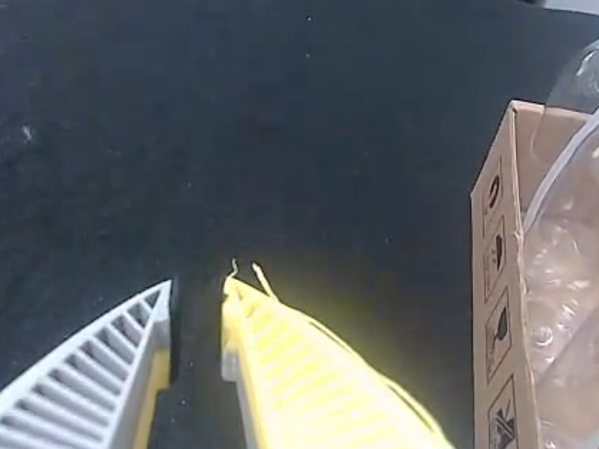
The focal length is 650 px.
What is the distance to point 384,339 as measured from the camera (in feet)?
0.811

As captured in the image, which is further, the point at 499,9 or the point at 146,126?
the point at 499,9

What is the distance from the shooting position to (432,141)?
0.325 m

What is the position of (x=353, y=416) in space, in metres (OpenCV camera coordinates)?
(0.007, 0.027, 0.096)

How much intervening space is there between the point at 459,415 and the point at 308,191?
109mm

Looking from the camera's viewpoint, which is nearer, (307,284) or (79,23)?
(307,284)

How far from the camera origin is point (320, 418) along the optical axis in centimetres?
9.6

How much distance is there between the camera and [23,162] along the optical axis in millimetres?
276

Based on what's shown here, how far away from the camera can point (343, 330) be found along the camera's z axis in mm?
247

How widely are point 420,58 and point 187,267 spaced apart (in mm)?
197

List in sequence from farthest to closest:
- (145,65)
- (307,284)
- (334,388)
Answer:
(145,65)
(307,284)
(334,388)

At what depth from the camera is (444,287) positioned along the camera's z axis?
10.49 inches

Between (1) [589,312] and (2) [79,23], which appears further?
(2) [79,23]

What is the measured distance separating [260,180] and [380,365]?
0.098m

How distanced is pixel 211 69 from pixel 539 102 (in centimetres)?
17.6

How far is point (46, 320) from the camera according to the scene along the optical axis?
23.0 centimetres

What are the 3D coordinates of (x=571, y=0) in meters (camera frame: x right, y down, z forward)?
(0.687, -0.569, 1.686)

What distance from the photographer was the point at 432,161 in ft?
1.033

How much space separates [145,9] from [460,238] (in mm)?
221

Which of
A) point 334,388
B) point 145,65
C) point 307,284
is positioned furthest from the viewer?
point 145,65

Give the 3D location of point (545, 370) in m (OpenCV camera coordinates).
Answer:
(0.085, 0.050, 0.242)

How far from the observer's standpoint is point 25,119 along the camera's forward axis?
0.294 meters

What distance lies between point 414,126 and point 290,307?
0.130 meters
